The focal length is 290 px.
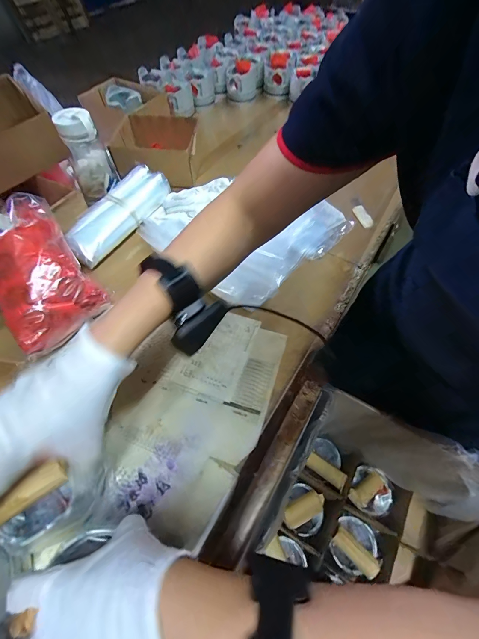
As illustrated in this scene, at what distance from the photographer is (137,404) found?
0.419 m

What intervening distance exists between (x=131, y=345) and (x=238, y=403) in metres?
0.221

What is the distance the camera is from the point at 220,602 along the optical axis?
6.88 inches

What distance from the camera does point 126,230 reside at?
59.3 cm

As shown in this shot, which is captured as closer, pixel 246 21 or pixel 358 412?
pixel 358 412

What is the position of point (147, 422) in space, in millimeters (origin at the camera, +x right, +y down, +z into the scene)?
(-130, 147, 406)

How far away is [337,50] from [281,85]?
908 mm

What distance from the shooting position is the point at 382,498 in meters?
0.614

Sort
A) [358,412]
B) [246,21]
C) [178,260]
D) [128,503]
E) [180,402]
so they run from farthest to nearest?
[246,21] → [358,412] → [180,402] → [128,503] → [178,260]

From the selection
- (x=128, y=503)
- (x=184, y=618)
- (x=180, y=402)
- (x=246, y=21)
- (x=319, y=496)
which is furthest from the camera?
(x=246, y=21)

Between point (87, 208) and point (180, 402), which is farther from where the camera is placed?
point (87, 208)

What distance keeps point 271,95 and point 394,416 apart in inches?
40.91

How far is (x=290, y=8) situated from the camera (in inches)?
47.17

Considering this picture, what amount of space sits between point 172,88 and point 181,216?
1.670 feet

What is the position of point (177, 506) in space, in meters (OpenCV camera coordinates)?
(-0.077, 0.232, 0.355)

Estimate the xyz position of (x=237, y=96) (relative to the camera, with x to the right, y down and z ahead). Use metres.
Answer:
(-0.006, -0.730, 0.932)

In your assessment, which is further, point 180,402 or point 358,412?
point 358,412

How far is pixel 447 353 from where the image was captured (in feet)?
1.251

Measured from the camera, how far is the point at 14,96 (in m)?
0.570

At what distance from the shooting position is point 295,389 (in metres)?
0.438

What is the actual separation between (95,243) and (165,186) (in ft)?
0.715

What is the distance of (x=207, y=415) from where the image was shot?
16.26 inches

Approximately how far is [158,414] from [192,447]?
0.069 m
